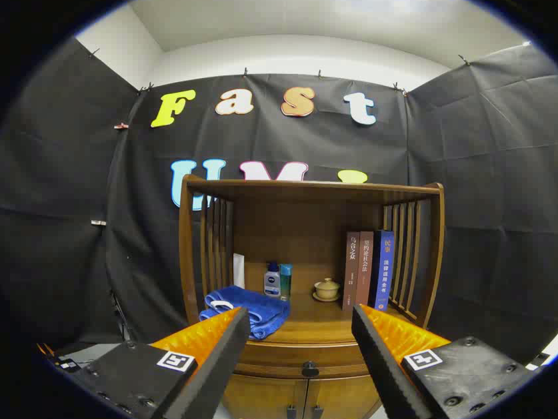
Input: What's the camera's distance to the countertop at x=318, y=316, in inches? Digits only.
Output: 20
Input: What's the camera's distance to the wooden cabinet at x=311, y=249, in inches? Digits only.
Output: 28
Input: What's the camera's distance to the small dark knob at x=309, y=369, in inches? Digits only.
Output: 13
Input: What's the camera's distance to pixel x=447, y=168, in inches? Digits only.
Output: 34
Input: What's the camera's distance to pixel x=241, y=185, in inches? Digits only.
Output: 16
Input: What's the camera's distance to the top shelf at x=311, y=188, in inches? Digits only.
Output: 17
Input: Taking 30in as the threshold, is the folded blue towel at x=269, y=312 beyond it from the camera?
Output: No
